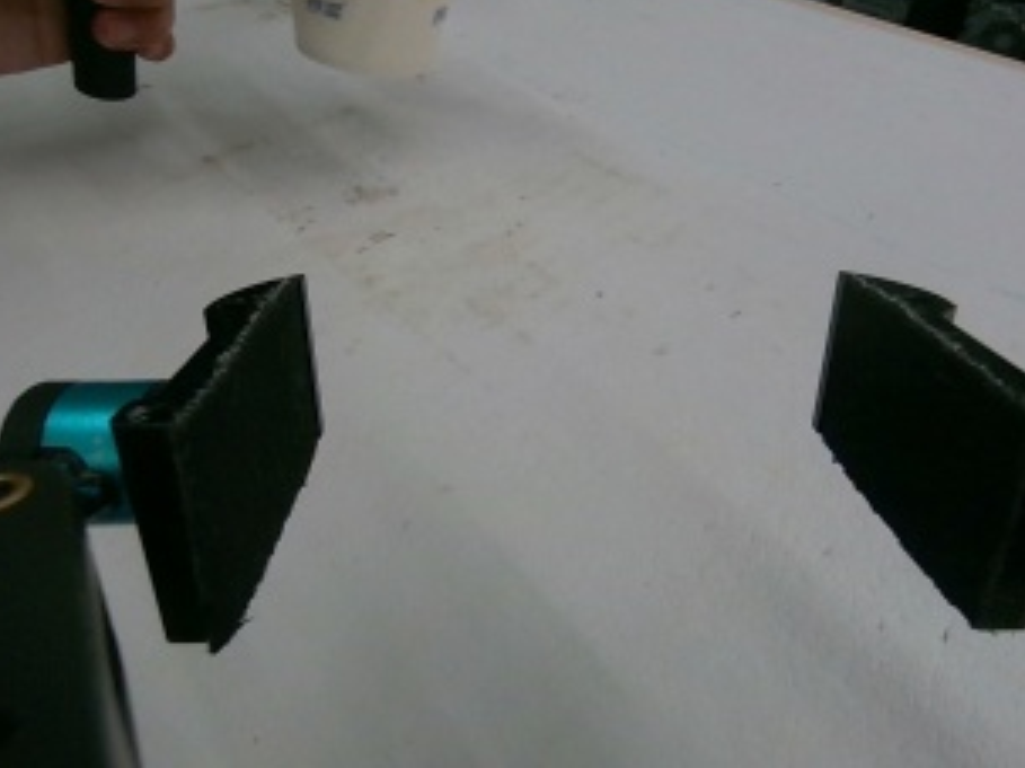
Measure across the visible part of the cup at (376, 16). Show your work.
Actual size ≈ 5.5 cm
Edges: (292, 16), (444, 16)
Apparent size = 444 - 292 = 152 px
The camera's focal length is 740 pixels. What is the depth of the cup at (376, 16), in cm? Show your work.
Depth = focal length · actual size / apparent size = 740 · 5.5 / 152 = 26.8 cm
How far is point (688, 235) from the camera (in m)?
0.270
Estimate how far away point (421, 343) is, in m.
0.227
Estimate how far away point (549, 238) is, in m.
0.268
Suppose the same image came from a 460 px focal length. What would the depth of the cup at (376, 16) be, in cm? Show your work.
Depth = focal length · actual size / apparent size = 460 · 5.5 / 152 = 16.6 cm
